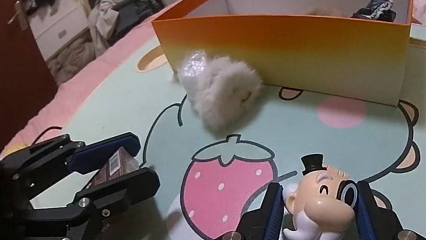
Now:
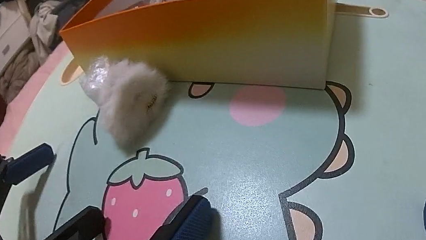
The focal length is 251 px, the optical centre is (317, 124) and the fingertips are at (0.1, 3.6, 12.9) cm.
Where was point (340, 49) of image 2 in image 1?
[409, 75]
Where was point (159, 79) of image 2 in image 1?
[256, 78]
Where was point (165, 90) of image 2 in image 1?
[259, 89]
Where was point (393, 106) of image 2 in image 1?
out of view
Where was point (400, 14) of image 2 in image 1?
out of view
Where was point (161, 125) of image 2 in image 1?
[252, 118]
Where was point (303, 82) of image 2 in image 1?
[381, 99]
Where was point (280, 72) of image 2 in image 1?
[364, 88]
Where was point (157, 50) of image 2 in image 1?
[249, 54]
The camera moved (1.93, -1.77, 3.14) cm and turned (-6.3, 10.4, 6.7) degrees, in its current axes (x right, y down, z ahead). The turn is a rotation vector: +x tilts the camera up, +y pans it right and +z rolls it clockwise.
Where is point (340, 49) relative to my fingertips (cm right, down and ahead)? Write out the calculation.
In image 1: (409, 75)
Lens distortion: too large to triangulate
Depth: about 18.4 cm
Right of the camera = (x - centre x) * depth / focal length = (340 - 317) * 18.4 / 251 = 1.7 cm
Down from the camera = (y - centre y) * depth / focal length = (49 - 124) * 18.4 / 251 = -5.5 cm
Offset = (right, down, depth) - fingertips = (1.7, -5.5, 18.4) - (0.1, 3.6, 12.9) = (1.6, -9.1, 5.5) cm
Between the fingers? no
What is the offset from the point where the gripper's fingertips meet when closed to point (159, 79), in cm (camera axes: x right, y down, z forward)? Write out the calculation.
In image 1: (256, 78)
Lens distortion: too large to triangulate
Depth: about 13.7 cm
Right of the camera: about -10.2 cm
Down from the camera: about -2.9 cm
Offset = (right, down, depth) - fingertips = (-10.2, -2.9, 13.7) - (0.1, 3.6, 12.9) = (-10.3, -6.5, 0.8) cm
Between the fingers? no
